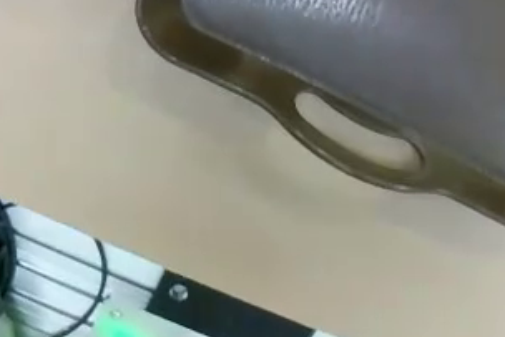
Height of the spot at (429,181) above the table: 3 cm.
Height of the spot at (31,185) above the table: 0 cm.
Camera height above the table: 34 cm.
